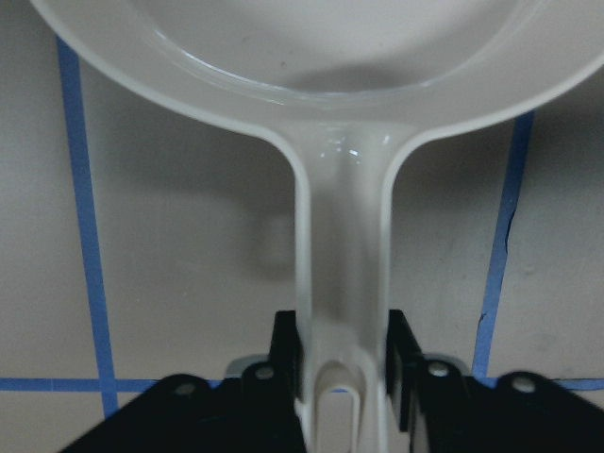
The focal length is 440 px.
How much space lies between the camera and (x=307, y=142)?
0.151 m

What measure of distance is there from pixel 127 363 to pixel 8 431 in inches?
3.84

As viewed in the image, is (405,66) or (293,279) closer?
(405,66)

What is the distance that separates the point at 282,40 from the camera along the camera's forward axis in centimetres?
18.2

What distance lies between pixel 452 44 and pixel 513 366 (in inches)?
8.26

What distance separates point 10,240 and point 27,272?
2.1 cm

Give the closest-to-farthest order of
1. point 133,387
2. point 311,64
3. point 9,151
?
point 311,64 → point 9,151 → point 133,387

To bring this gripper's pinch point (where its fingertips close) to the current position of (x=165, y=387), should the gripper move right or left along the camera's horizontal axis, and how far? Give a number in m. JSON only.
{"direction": "left", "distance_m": 0.045}

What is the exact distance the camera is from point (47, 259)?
25.2 centimetres

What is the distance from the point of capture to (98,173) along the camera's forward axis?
0.238 metres

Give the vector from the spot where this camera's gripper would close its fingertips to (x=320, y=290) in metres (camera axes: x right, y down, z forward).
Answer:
(-0.008, -0.017, -0.008)

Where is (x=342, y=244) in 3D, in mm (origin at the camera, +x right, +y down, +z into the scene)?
(11, 7, 152)

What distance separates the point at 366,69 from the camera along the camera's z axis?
7.35 inches

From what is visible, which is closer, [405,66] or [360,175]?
[360,175]

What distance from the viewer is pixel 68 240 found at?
249 millimetres

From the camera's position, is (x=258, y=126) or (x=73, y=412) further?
(x=73, y=412)

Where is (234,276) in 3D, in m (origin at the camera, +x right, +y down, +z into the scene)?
(-0.044, 0.030, 0.260)

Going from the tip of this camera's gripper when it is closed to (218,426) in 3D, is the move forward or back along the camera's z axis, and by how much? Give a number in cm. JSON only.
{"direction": "back", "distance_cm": 5.8}

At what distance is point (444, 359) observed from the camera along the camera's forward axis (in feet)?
0.375

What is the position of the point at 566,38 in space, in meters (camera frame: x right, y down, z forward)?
(0.092, -0.067, 0.157)

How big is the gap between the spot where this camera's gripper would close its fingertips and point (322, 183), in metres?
0.054

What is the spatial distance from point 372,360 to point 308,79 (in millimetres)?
115

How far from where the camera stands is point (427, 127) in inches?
5.54

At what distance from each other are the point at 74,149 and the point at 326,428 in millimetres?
232

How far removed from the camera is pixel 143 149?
23.6 centimetres

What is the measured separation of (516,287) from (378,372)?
16.2 centimetres

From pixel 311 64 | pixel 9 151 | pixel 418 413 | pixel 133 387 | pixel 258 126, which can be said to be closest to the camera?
pixel 418 413
